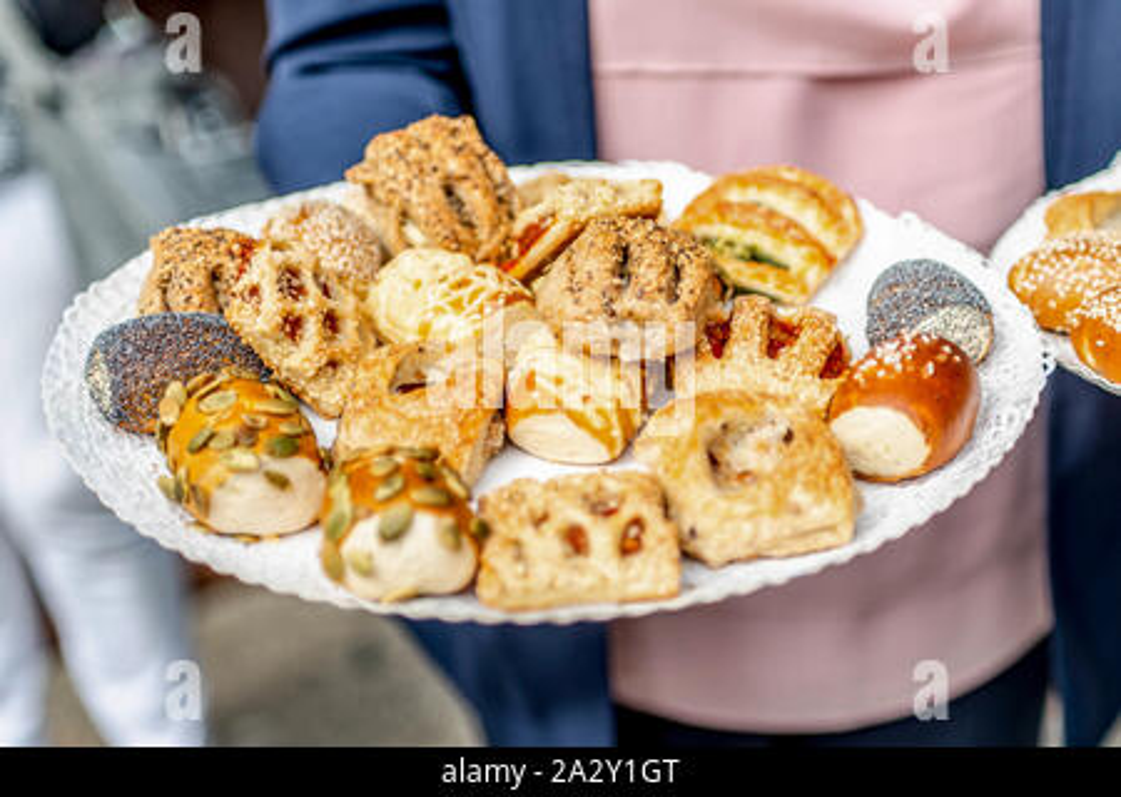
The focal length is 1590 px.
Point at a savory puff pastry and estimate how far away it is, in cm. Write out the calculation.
Position in the image: (751, 476)
Endpoints: (641, 434), (853, 519)
Span in the image = √((853 - 641)² + (519 - 434)²) = 228 px
Real span ≈ 7.2 cm
Depth = focal length × real span / span in the image = 1590 × 7.2 / 228 = 50.2 cm
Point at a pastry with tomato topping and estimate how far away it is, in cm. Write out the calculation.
Position in the image: (579, 541)
Endpoints: (484, 549), (676, 534)
Span in the image = √((676 - 484)² + (549 - 534)²) = 193 px
Real span ≈ 5.8 cm
Depth = focal length × real span / span in the image = 1590 × 5.8 / 193 = 47.8 cm
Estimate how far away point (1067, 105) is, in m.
0.670
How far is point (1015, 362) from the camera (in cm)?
54.8
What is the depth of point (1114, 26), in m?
0.653
